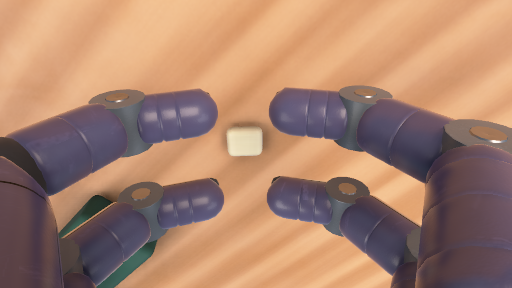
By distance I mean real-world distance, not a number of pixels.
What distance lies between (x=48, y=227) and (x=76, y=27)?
13.1 cm

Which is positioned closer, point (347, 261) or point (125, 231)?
point (125, 231)

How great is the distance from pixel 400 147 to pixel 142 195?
0.102 meters

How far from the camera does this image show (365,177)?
8.46 inches

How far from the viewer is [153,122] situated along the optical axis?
0.109m

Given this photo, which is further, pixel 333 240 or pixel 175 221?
pixel 333 240

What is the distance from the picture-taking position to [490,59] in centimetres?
17.4

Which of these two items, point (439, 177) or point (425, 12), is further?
point (425, 12)

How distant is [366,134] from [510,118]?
0.154 metres

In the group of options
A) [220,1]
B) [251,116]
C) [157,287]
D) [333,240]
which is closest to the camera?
[220,1]

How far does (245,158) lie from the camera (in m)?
0.203

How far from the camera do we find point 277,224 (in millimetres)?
235

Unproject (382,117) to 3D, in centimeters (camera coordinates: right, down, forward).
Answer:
(4.1, -0.9, 10.0)

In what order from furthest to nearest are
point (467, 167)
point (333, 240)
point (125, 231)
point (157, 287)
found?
1. point (157, 287)
2. point (333, 240)
3. point (125, 231)
4. point (467, 167)

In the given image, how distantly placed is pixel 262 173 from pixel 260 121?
40 mm

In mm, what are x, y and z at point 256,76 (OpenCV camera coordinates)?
(0, -38, 174)

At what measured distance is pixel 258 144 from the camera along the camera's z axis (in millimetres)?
188

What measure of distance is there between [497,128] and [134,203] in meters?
0.129

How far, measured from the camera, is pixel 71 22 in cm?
15.6

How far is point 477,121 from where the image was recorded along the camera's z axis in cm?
9.0

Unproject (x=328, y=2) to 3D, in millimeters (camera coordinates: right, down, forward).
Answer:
(37, -72, 156)

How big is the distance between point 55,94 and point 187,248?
0.145m

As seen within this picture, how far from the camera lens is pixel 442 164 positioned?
3.07 inches
